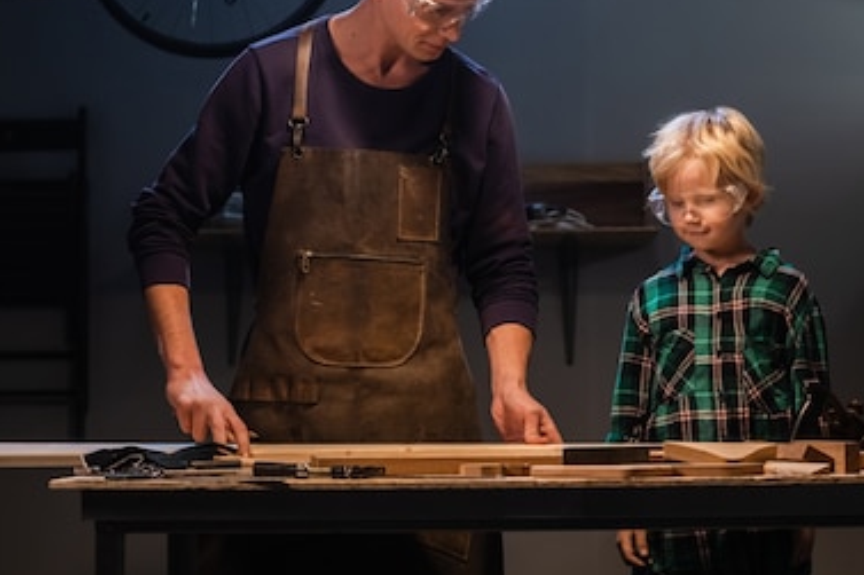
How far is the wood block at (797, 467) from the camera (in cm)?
251.6
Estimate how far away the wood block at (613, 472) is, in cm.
245.7
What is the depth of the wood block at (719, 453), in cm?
266.6
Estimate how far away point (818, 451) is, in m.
2.586
